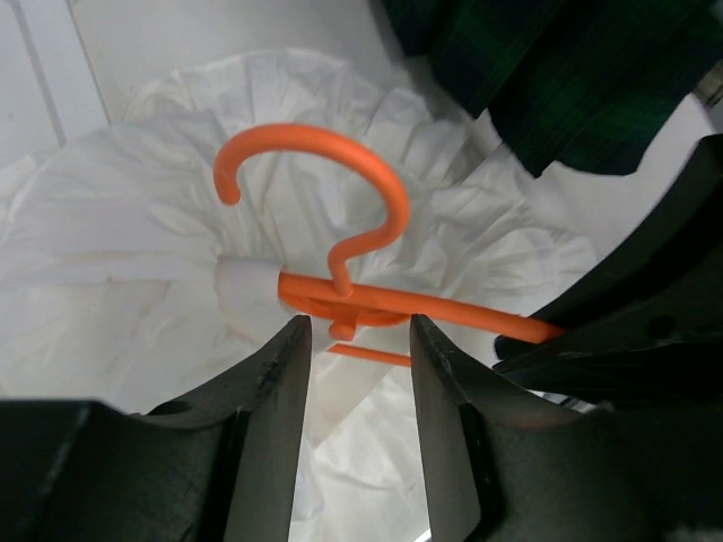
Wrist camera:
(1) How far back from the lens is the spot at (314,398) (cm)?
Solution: 33.2 centimetres
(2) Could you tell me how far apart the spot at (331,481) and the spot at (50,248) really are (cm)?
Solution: 25.8 centimetres
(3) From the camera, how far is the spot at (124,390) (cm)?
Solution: 29.7 centimetres
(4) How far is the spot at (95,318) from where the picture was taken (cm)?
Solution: 30.0 centimetres
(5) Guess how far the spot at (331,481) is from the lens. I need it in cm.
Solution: 32.8 centimetres
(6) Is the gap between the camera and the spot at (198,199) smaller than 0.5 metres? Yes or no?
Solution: yes
